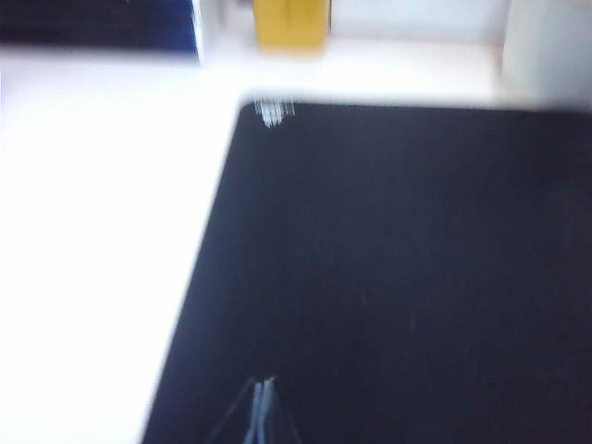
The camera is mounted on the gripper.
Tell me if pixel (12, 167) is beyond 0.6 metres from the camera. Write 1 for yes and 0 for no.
0
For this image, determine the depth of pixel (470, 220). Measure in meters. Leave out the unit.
0.233
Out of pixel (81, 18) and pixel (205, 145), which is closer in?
pixel (205, 145)
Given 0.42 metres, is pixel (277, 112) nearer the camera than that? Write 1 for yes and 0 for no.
1
